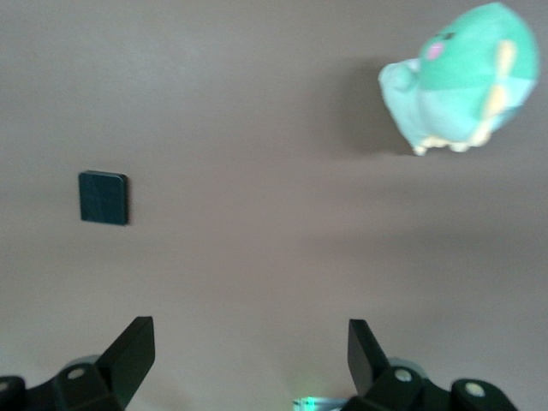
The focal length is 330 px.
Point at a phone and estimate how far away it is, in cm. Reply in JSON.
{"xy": [104, 197], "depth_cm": 52.6}
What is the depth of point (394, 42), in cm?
46.0
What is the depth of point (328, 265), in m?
0.557
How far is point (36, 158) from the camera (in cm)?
52.8
